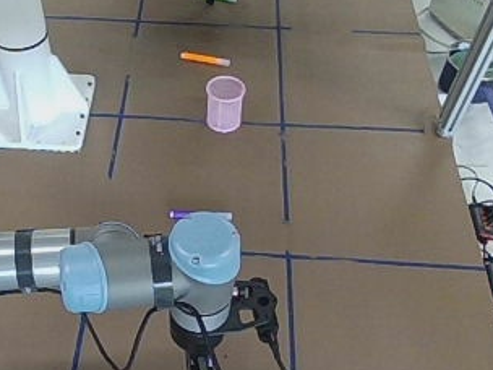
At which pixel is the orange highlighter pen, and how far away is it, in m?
(187, 55), 1.612 m
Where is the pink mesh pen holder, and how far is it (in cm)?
(224, 104), 138.3 cm
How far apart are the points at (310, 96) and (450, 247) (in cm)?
53.5
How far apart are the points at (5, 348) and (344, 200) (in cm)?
78.5
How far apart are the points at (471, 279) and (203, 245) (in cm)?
82.3
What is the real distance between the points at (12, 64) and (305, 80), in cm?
74.5
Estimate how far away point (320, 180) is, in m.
1.360
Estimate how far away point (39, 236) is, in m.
0.753
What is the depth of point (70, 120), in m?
1.454
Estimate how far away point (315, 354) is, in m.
1.112
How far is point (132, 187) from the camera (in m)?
1.350
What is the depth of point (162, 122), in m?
1.473
